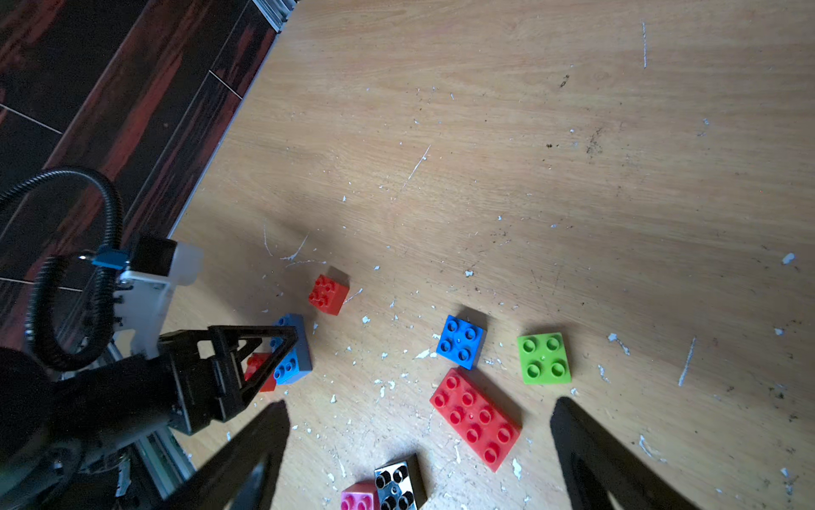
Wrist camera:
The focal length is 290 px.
Input: If this photo were mirrored horizontally, on which side of the gripper would the blue brick at <462, 337> appear, left or right?
A: left
B: right
Output: A
Input: Shifting the gripper to the camera's right: is that moving closer to the lego at <490, 432>?
A: yes
B: no
Output: A
Input: If the green brick at <544, 365> gets towed away from the middle of the image, which side goes first, right or left?
A: left
B: right
Output: B
